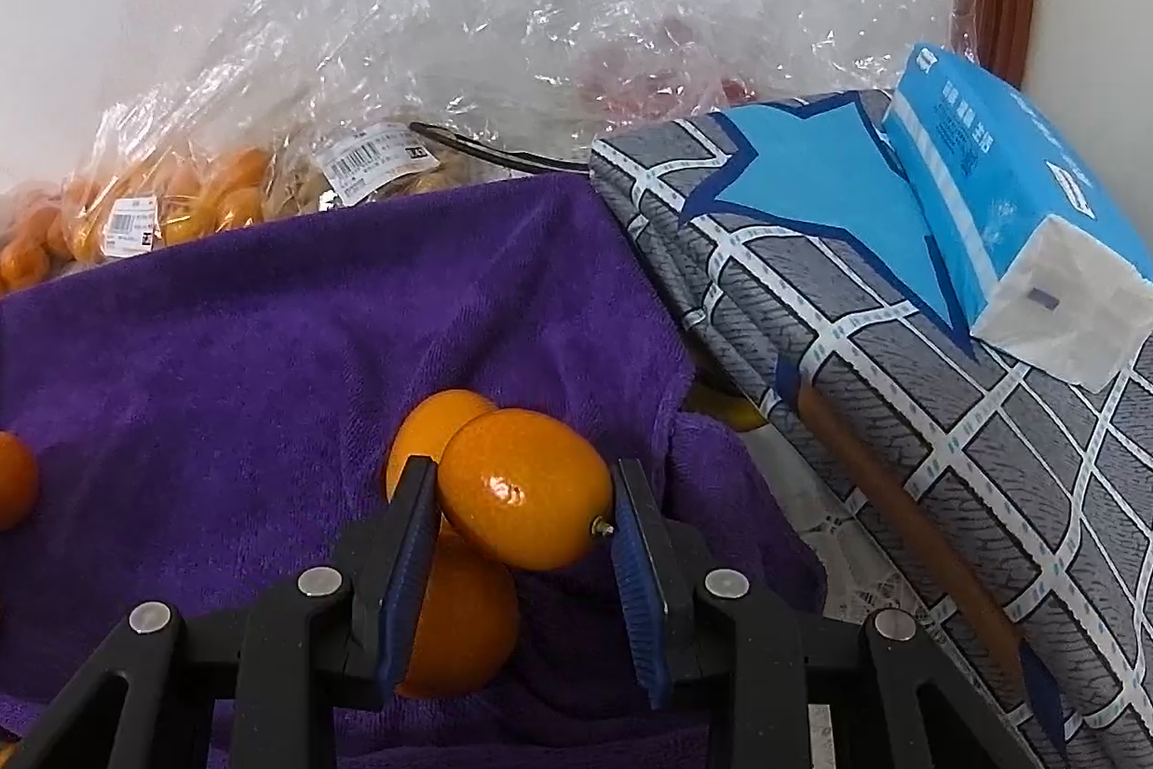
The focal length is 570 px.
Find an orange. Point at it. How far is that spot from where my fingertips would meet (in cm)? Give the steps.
Where the fingertips would meet: at (528, 485), depth ~ 12.9 cm
Orange: at (524, 487), depth ~ 10.6 cm
Ahead = object depth - fingertip depth = 10.6 - 12.9 = -2.3 cm
Right of the fingertips ~ -0.1 cm
Down from the fingertips ~ -0.6 cm
Straight-line distance = sqrt(ahead**2 + right**2 + down**2) = sqrt((-2.3)**2 + (-0.1)**2 + (-0.6)**2) = 2.4 cm
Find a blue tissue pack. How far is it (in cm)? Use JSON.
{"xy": [955, 116], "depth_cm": 17.2}
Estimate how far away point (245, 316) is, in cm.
23.1
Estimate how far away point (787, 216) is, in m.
0.18
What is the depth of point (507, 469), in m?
0.11
